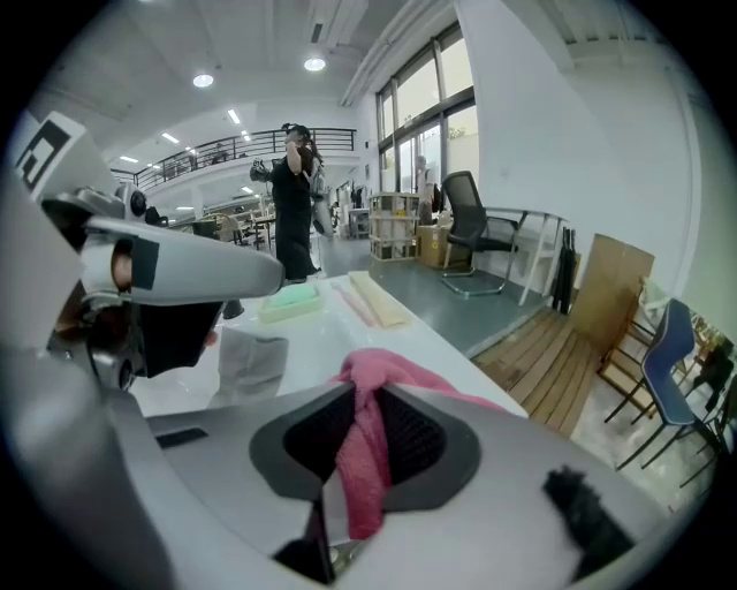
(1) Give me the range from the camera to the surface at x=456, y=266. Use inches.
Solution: 80.0
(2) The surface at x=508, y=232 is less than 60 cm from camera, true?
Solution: No
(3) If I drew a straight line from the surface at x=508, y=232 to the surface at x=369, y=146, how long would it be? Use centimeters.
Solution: 450.4
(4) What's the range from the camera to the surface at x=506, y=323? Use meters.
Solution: 0.976
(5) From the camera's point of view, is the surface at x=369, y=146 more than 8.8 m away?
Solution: No
